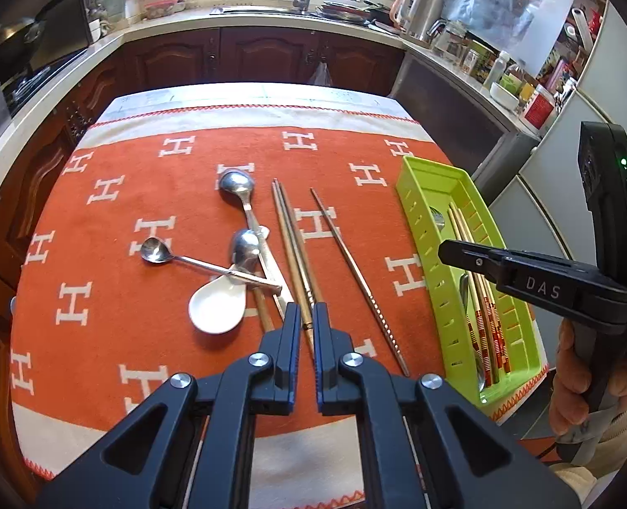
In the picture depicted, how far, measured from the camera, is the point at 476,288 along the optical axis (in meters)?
0.27

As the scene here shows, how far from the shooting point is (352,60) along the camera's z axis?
2.651 feet

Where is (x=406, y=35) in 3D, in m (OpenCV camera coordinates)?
(0.439, -0.999, 0.791)

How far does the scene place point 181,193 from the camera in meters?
0.26

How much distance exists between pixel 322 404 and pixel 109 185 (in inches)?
13.31

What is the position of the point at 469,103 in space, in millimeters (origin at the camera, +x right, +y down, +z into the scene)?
(508, -474, 601)

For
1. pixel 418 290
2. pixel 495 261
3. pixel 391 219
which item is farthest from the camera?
pixel 391 219

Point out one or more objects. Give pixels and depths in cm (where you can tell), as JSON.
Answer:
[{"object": "white ceramic spoon", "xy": [217, 306], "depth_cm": 18.9}, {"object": "single steel chopstick", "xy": [357, 273], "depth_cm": 24.5}, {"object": "lime-green tray", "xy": [411, 195], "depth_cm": 28.9}, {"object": "orange H-patterned cloth", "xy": [106, 236], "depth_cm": 20.7}, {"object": "kettle", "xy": [421, 11]}, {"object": "small spoon", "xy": [157, 251], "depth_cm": 20.7}]

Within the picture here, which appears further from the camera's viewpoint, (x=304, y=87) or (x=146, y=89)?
(x=146, y=89)

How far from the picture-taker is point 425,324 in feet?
0.77

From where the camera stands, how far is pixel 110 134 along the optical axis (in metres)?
0.28

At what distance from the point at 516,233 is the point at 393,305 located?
24.45 inches

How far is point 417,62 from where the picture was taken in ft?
2.43

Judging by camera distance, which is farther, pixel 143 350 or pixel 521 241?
pixel 521 241

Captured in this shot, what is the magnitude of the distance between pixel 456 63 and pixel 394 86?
321 mm

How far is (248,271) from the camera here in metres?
0.22

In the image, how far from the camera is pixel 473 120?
24.16 inches

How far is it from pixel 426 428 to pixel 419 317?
0.661ft
